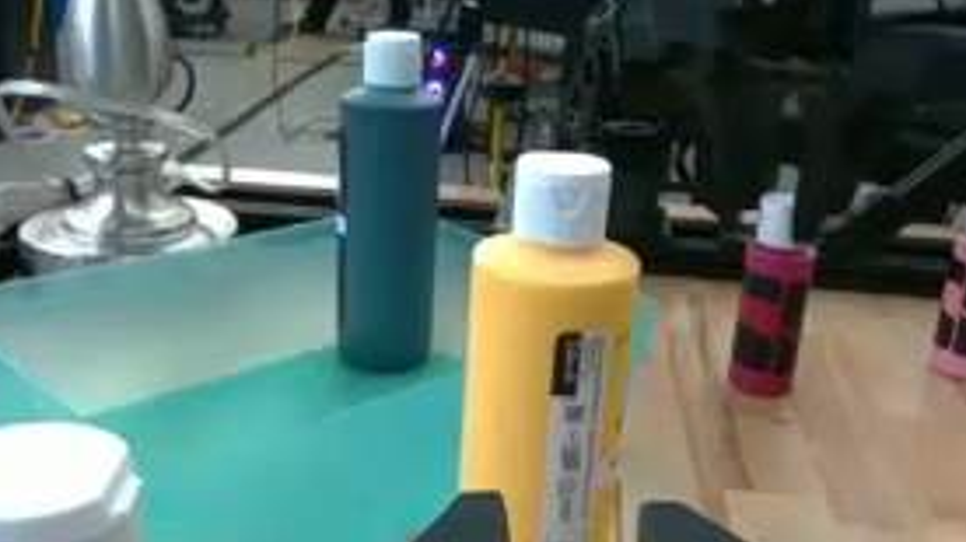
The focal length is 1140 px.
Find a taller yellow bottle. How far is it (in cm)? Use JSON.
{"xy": [551, 271], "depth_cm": 32.0}
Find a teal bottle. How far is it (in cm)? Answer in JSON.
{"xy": [386, 110], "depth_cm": 51.4}
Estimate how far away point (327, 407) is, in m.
0.55
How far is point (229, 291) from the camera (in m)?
0.55
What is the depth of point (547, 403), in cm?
33.0
